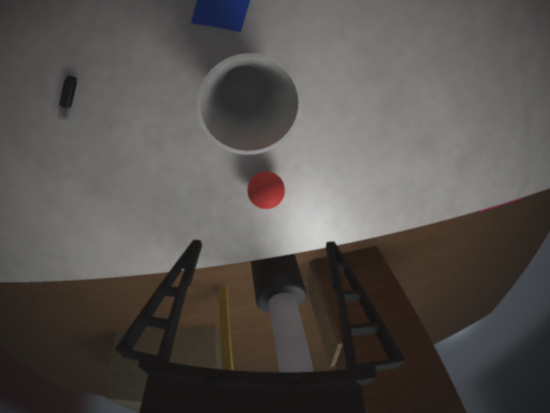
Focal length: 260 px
Need the closer of the ball @ [265, 190] and the tile @ [221, 14] to the camera.
tile
Which is farther away in this picture, the plug @ [67, 97] or the spot at [267, 273]?
spot at [267, 273]
Is the spot at [452, 8] more distant from the camera than 40 centimeters? Reply YES or NO.
NO
I wonder if the spot at [72, 216] is further away from the camera than the spot at [274, 303]. Reply YES or NO.
NO
Let me know the depth of the spot at [109, 12]. (in centimeters)
16.3
